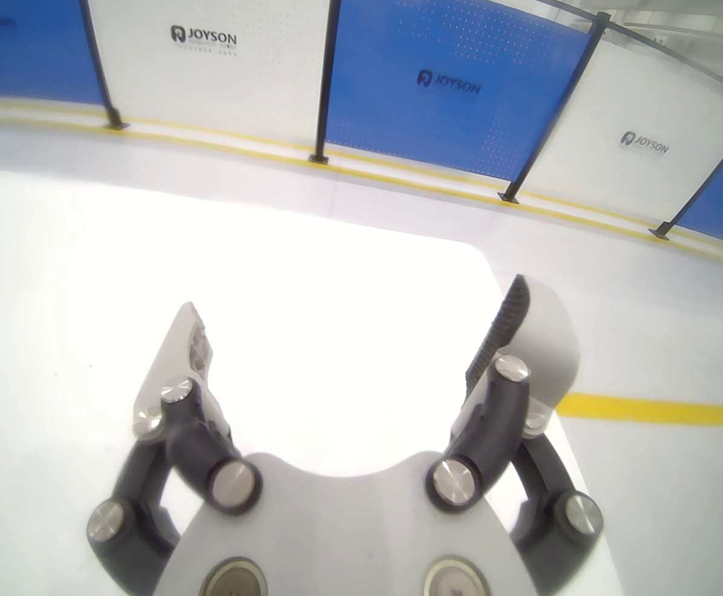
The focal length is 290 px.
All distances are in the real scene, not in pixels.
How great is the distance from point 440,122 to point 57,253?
2052 millimetres

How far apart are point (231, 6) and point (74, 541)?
87.18 inches

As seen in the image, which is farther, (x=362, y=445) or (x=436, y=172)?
(x=436, y=172)

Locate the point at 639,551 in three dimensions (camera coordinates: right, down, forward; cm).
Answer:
(84.4, 77.2, 81.2)

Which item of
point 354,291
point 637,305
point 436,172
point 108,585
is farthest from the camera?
point 436,172

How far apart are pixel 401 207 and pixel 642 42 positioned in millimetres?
1679

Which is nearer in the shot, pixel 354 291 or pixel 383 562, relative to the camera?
pixel 383 562

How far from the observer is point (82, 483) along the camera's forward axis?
0.530 feet

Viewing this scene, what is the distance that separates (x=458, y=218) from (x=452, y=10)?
1.102 metres

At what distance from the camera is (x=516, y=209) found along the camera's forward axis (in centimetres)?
207.3

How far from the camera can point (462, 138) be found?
1.883 m

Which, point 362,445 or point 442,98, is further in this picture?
point 442,98

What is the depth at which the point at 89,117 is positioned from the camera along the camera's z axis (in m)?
1.789

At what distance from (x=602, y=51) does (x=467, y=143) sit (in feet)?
2.870

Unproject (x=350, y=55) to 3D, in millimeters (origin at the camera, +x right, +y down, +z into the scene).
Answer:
(-61, -1386, 1567)

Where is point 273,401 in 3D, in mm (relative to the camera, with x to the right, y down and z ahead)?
(-67, 79, 221)

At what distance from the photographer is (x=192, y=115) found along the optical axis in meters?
1.822

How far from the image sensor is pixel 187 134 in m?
1.866

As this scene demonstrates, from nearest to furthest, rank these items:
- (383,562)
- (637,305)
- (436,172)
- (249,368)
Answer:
1. (383,562)
2. (249,368)
3. (637,305)
4. (436,172)

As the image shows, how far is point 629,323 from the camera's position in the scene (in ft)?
4.870

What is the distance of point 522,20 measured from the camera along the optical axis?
1424mm

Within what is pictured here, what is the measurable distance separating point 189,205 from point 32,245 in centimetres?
17.1

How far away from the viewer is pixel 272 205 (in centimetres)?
153.3
